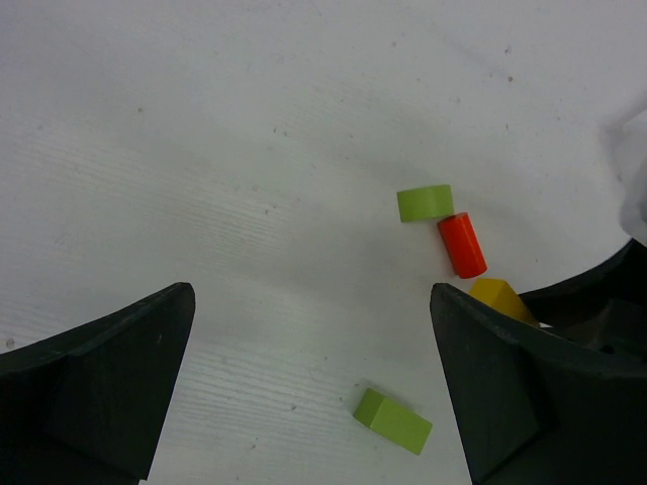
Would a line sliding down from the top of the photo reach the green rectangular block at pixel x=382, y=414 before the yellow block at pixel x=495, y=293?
No.
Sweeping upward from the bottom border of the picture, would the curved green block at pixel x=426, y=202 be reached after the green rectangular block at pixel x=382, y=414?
Yes.
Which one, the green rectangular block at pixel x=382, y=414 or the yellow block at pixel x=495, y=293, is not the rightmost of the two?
The green rectangular block.
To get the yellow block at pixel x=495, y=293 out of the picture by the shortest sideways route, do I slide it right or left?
Right.
